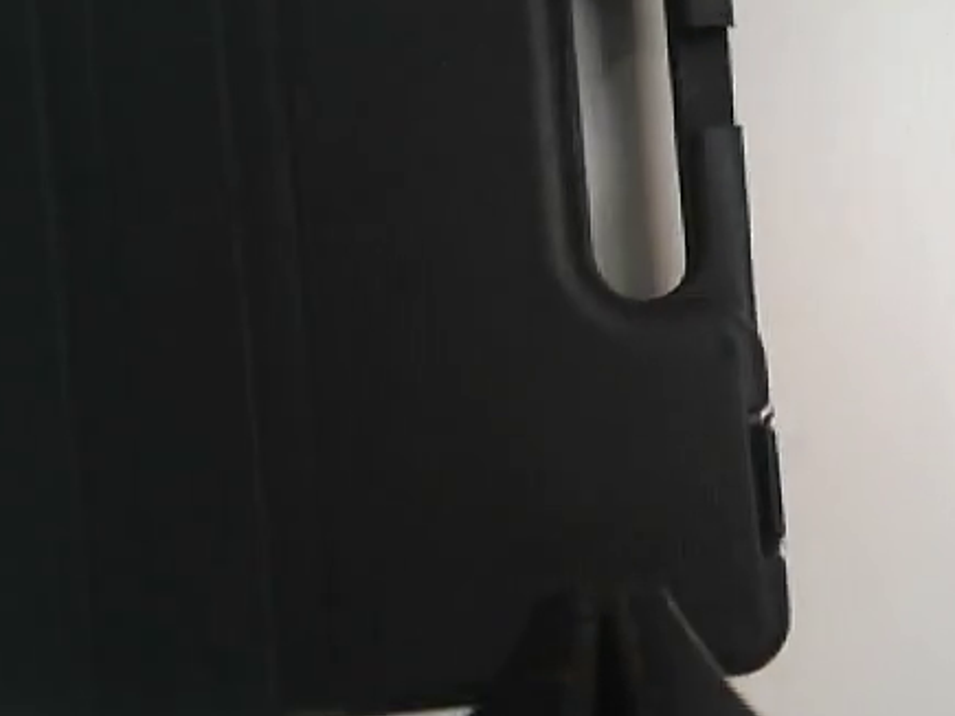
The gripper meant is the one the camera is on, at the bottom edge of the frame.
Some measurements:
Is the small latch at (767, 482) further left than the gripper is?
No.
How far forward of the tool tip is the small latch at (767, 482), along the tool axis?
Approximately 114 mm.
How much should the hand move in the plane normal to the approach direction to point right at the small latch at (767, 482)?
36 mm to the right; 23 mm down.
